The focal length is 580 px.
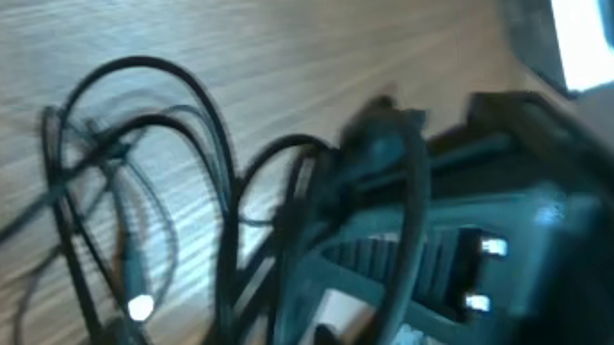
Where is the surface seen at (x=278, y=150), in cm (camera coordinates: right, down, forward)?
(-2.1, -1.6, 40.2)

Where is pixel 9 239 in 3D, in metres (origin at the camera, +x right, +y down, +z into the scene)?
(-0.133, 0.030, 0.244)

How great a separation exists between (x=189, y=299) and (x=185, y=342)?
26 millimetres

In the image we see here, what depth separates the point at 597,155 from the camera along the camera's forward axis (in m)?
0.183

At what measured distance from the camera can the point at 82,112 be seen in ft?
0.875

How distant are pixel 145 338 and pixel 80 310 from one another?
51 millimetres

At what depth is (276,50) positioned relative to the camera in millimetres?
386

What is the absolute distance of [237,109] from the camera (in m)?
0.360

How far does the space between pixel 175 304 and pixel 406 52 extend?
32.8 centimetres

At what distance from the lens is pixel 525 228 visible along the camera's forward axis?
16.9 cm

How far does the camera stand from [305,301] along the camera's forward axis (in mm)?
187

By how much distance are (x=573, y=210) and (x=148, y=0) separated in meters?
0.222

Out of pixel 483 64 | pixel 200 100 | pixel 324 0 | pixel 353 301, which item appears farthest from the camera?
pixel 483 64

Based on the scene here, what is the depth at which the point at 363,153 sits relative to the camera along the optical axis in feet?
0.595

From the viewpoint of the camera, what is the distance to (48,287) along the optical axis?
0.264 metres

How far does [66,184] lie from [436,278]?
0.174m

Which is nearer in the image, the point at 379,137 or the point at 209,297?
the point at 379,137

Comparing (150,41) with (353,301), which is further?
(353,301)

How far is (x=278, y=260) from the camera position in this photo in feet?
0.585

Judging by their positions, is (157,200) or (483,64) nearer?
(157,200)

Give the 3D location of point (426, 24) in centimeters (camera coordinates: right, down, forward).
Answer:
(11.4, -14.5, 57.4)

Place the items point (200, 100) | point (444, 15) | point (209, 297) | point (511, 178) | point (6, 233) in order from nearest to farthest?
point (511, 178), point (6, 233), point (200, 100), point (209, 297), point (444, 15)
